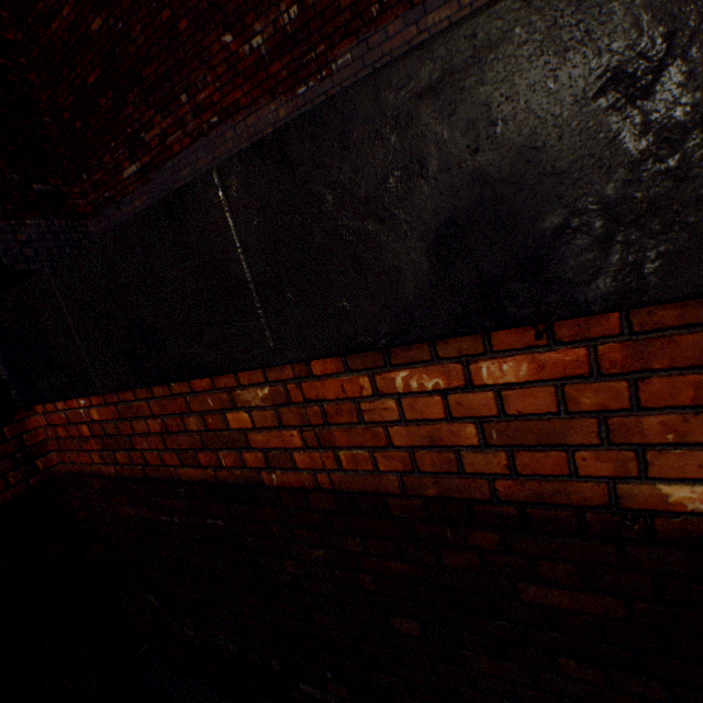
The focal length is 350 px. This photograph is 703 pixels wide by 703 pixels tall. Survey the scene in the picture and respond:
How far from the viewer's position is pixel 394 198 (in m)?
0.92

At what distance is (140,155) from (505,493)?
531 cm

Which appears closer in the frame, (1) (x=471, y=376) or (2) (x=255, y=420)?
(1) (x=471, y=376)

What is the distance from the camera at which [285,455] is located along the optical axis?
4.92ft

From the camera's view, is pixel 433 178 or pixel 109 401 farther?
pixel 109 401

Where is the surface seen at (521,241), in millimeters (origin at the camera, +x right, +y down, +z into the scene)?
(399, -259, 826)

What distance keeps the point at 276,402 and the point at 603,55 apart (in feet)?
4.40

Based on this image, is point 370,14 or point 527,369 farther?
point 370,14

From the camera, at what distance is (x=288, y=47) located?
3.17m

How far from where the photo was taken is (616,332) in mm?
853

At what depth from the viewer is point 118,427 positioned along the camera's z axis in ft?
6.75

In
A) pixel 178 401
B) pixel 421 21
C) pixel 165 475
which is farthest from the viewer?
pixel 421 21

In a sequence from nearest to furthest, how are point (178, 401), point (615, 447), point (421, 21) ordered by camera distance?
1. point (615, 447)
2. point (178, 401)
3. point (421, 21)

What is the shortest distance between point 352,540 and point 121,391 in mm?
1357

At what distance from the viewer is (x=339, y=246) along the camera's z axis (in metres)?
1.03

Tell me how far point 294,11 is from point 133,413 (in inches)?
140

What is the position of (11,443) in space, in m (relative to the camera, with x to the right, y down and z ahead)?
(-2.30, 0.62, 2.38)

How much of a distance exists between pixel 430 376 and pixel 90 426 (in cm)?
222

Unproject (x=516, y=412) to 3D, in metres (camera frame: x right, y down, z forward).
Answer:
(0.48, 0.18, 1.02)

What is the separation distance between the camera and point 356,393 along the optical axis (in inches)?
48.9

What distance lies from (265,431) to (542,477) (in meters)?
1.05

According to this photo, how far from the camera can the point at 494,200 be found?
0.82 metres

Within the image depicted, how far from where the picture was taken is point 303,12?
3.03 metres
